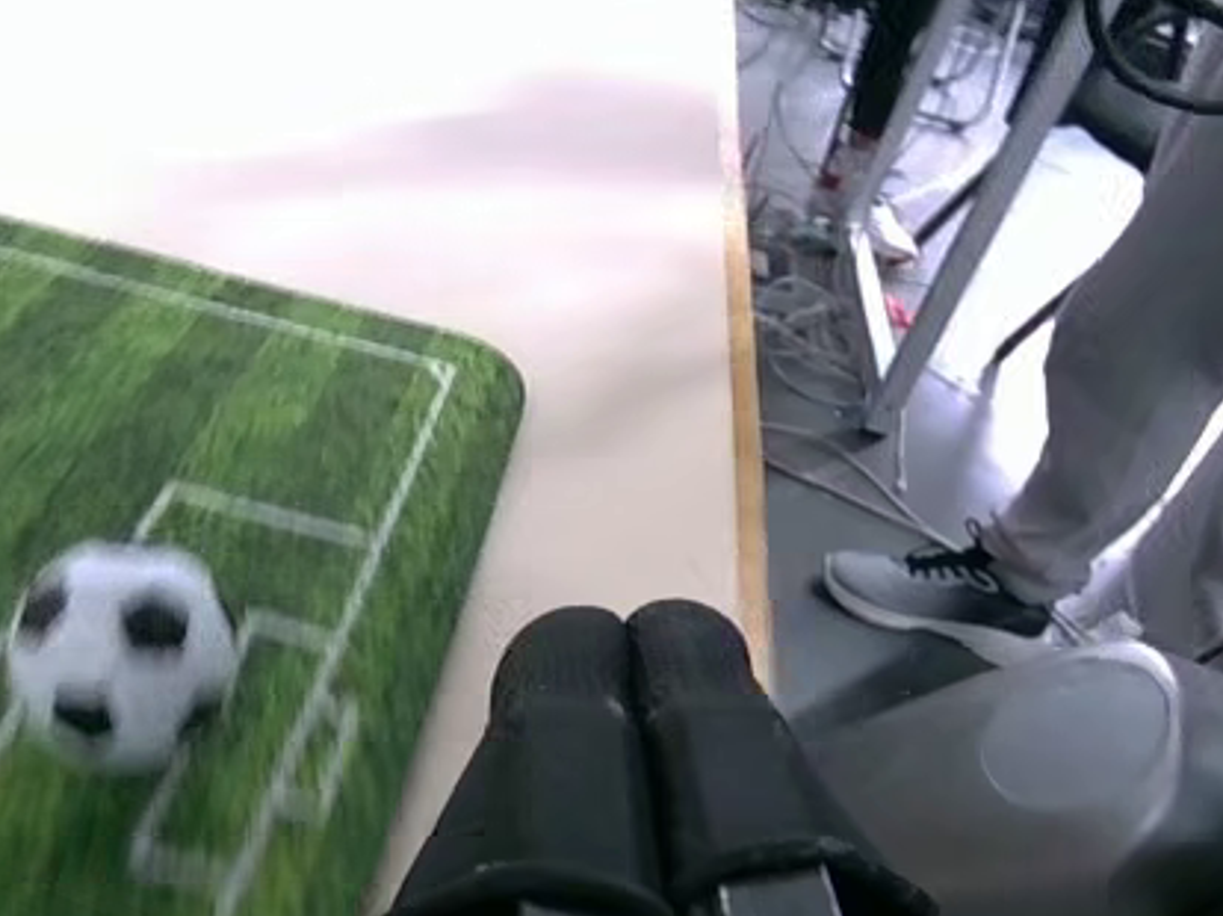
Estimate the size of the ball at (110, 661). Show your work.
Physical size ≈ 2.5 cm
Edge pixels: (47, 739), (196, 556)
Size in pixels = √((196 − 47)² + (739 − 556)²) = 236 px
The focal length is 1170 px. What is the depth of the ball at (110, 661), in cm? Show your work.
Depth = focal length × physical size / size in pixels = 1170 × 2.5 / 236 = 12.4 cm
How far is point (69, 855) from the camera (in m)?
0.120
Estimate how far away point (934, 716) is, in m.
0.403
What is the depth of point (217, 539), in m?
0.161
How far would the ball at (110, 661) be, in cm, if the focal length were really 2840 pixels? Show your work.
Depth = focal length × physical size / size in pixels = 2840 × 2.5 / 236 = 30.1 cm
